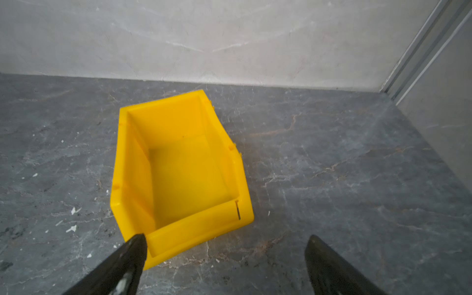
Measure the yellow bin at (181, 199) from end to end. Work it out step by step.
Real span ≈ 18.4 cm
Endpoints: (140, 104), (202, 242)
Span in pixels = √((202 - 140)² + (242 - 104)²) = 151 px
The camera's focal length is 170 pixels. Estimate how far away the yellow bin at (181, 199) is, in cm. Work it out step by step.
Depth = focal length · real span / span in pixels = 170 · 18.4 / 151 = 20.7 cm
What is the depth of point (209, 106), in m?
0.225
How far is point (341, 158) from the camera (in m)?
0.259
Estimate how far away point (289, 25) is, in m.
0.348
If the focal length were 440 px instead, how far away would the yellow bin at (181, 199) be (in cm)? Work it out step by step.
Depth = focal length · real span / span in pixels = 440 · 18.4 / 151 = 53.6 cm
